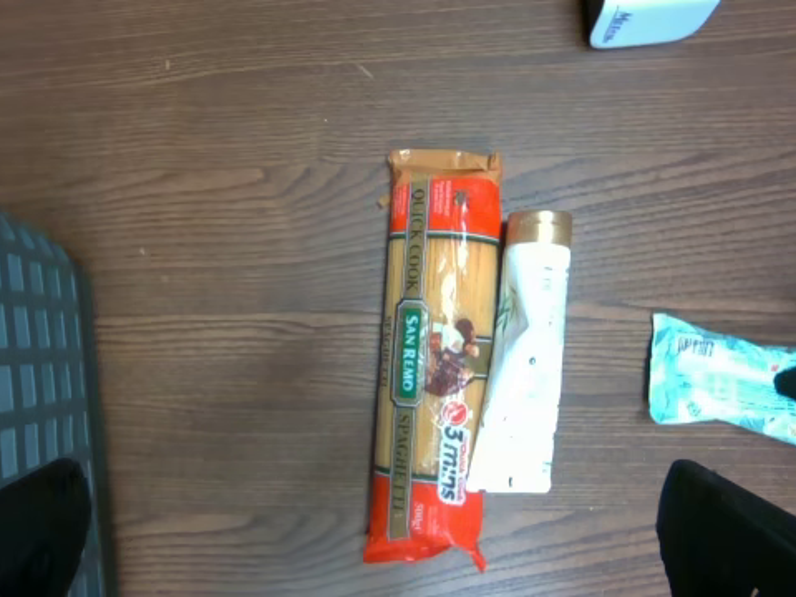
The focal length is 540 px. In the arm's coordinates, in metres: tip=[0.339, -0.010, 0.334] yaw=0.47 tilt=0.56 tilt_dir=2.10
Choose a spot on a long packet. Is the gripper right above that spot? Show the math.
Long packet: at (438, 320)
Where the gripper would land: (376, 385)
Error right in the image ≈ 0.046 m
Error up in the image ≈ 0.051 m
Image right, in the arm's axes = (cos(yaw), sin(yaw)) = (cos(0.47), sin(0.47)) = (0.892, 0.453)
Image up, in the arm's axes = (-sin(yaw), cos(yaw)) = (-0.453, 0.892)
Move = error right × image right + error up × image up = 0.046 × (0.892, 0.453) + 0.051 × (-0.453, 0.892) = (0.018, 0.066) m
Goal = tip + move = (0.339, -0.010) + (0.018, 0.066) = (0.357, 0.056) m
Distance to move = √(0.018² + 0.066²) = 0.068 m
Lined up (within 0.02 m)? 0.068 ≥ 0.02, so no
